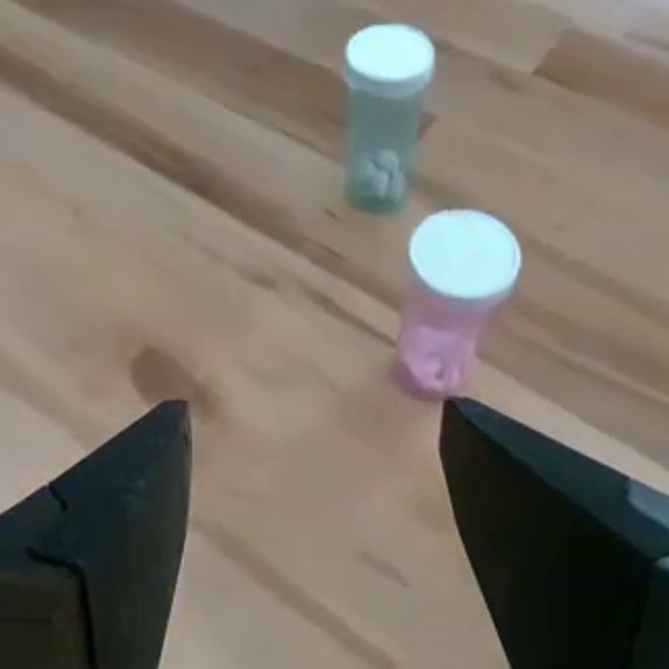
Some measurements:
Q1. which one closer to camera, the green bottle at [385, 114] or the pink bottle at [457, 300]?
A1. The pink bottle.

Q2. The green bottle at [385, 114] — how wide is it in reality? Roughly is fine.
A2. 2 centimeters.

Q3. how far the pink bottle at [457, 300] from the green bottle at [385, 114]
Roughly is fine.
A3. 8 centimeters.

